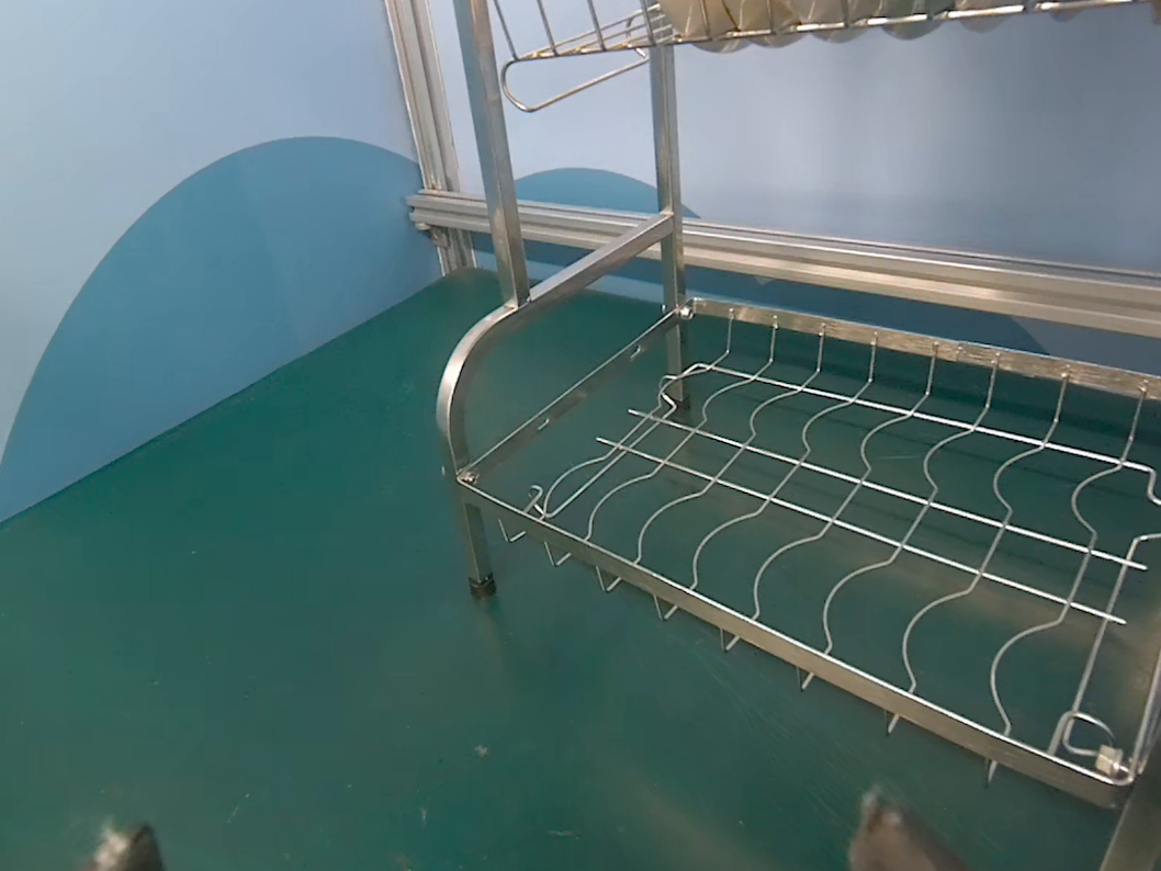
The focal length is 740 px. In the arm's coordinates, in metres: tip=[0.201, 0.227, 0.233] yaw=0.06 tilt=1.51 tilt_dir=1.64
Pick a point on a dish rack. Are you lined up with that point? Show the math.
Dish rack: at (985, 532)
Where the gripper would land if lowered vertically: below the image
Gap right in the image ≈ 0.258 m
Gap up in the image ≈ 0.292 m
Image right, in the arm's axes = (cos(yaw), sin(yaw)) = (cos(0.06), sin(0.06)) = (0.998, 0.060)
Image up, in the arm's axes = (-sin(yaw), cos(yaw)) = (-0.060, 0.998)
Move = gap right × image right + gap up × image up = 0.258 × (0.998, 0.060) + 0.292 × (-0.060, 0.998) = (0.240, 0.307) m
Target = tip + move = (0.201, 0.227) + (0.240, 0.307) = (0.441, 0.534) m
Length of the move = √(0.240² + 0.307²) = 0.390 m
Lined up (within 0.02 m)? 0.390 ≥ 0.02, so no
